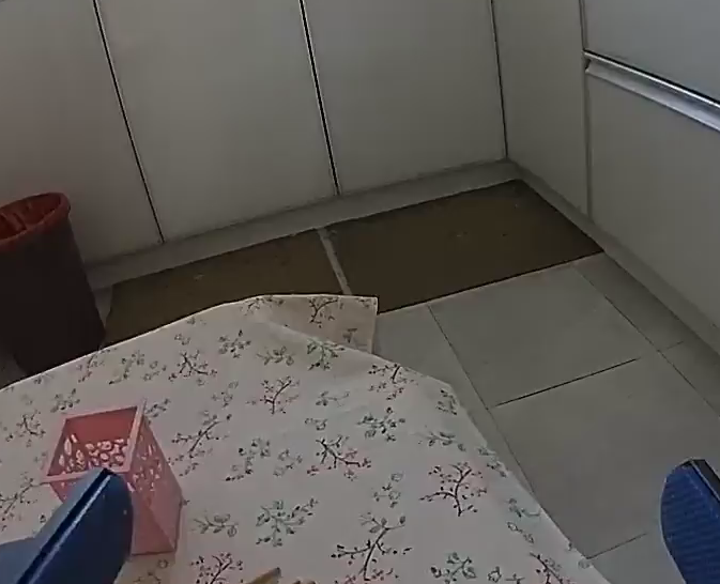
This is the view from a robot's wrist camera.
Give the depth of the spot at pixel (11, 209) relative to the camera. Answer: 1218 mm
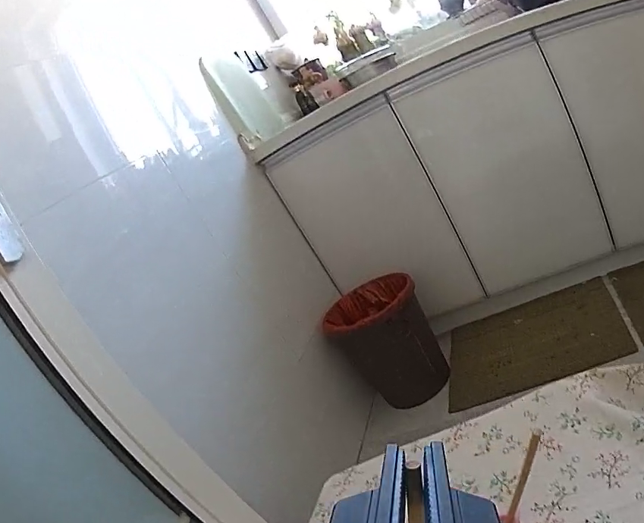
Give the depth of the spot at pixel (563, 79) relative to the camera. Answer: 971 mm
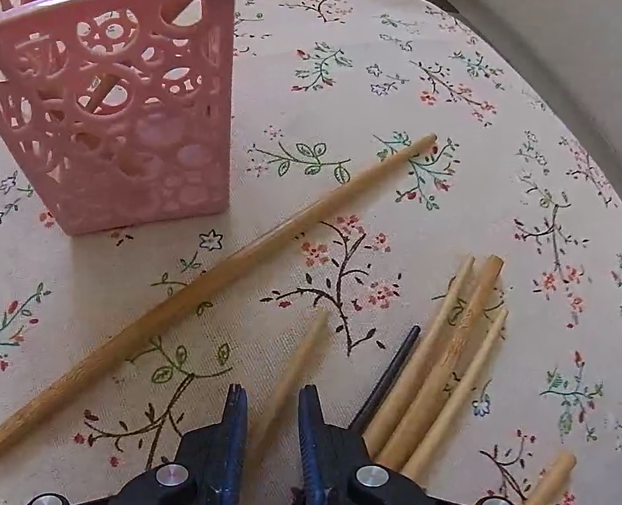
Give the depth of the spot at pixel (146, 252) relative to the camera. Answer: 143 mm
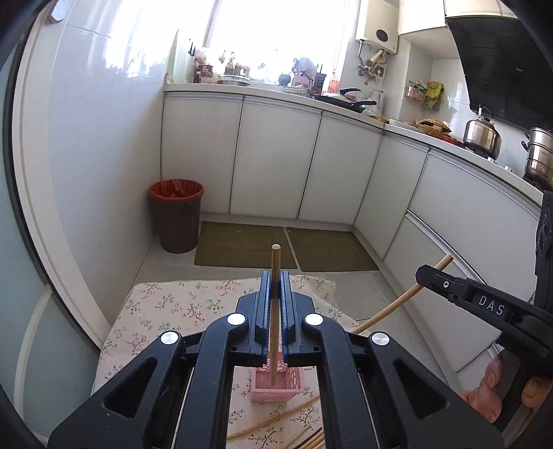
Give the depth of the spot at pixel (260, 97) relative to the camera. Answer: 874 mm
